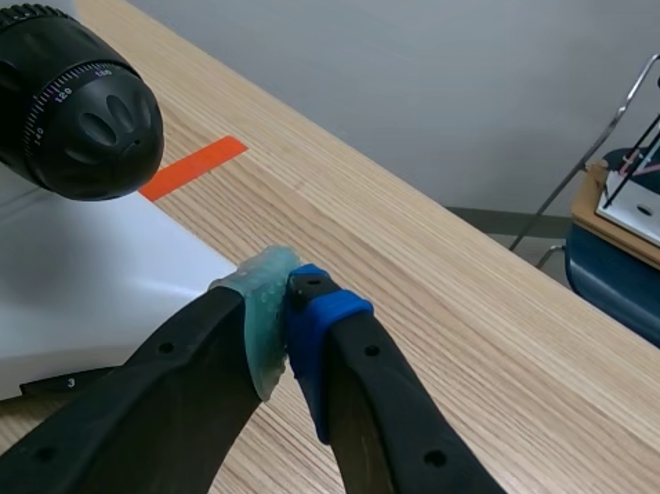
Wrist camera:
Estimate the camera's range to the spot at x=370, y=236. Reply in plain English.

Seen from the camera, the spot at x=370, y=236 lies at a depth of 363 millimeters.

From this vantage point, how far off is the spot at x=617, y=392? Reply in plain English.

The spot at x=617, y=392 appears at a camera distance of 314 millimeters.

The spot at x=311, y=421 closer than the spot at x=180, y=160?

yes

From this vantage point, how far off is the spot at x=329, y=126? Reply in plain English.

Measured from the camera, the spot at x=329, y=126 is 1160 millimeters away.

In this picture, how far from the camera is the spot at x=10, y=0? Reply in plain English.

The estimated depth of the spot at x=10, y=0 from the camera is 182 millimeters.

Could you estimate how far the spot at x=594, y=89 is from the camera? Reply in plain English.

Measured from the camera, the spot at x=594, y=89 is 1145 millimeters away.

